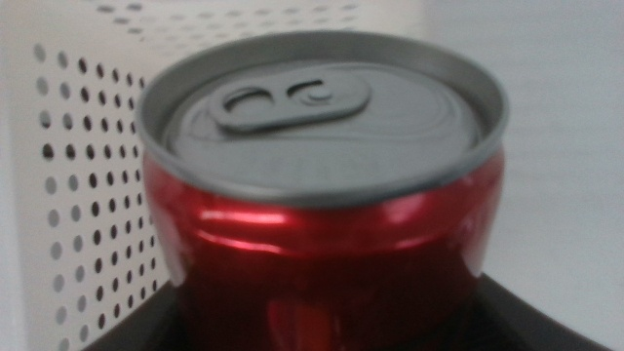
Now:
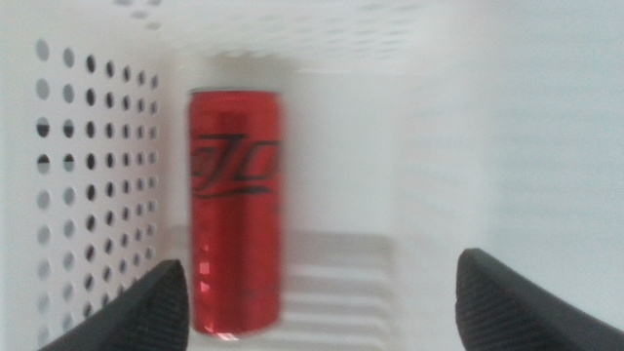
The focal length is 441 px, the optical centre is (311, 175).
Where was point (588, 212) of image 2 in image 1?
[571, 177]
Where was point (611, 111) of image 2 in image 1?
[586, 81]
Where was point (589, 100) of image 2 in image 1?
[564, 72]
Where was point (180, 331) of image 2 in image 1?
on the gripper
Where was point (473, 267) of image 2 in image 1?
on the gripper
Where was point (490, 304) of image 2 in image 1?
on the gripper
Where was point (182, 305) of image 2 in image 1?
on the gripper
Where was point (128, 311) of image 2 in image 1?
on the gripper
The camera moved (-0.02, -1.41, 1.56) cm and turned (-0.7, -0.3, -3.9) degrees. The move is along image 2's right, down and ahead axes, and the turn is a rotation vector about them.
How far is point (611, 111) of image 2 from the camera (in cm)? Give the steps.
Same point in image 1: (586, 81)
Lens distortion: small
Corrected for the turn = (586, 81) rotated by (0.7, 0.3, 3.9) degrees = (596, 94)
Shift in y = 94 - 111 = -17 px
Pixels from centre = 94 - 175 = -81 px
Depth = (focal length * move down - pixels from centre * move ahead) / shift = (441 * (-1.41) - (-81) * 1.56) / (-17) = (-621.81 - (-126.36)) / (-17) = -495.45 / (-17) = 29.1 cm
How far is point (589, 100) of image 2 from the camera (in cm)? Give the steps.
Same point in image 1: (564, 72)
Lens distortion: small
Corrected for the turn = (564, 72) rotated by (0.7, 0.3, 3.9) degrees = (574, 84)
Shift in y = 84 - 100 = -16 px
Pixels from centre = 84 - 175 = -91 px
Depth = (focal length * move down - pixels from centre * move ahead) / shift = (441 * (-1.41) - (-91) * 1.56) / (-16) = (-621.81 - (-141.96)) / (-16) = -479.85 / (-16) = 30.0 cm
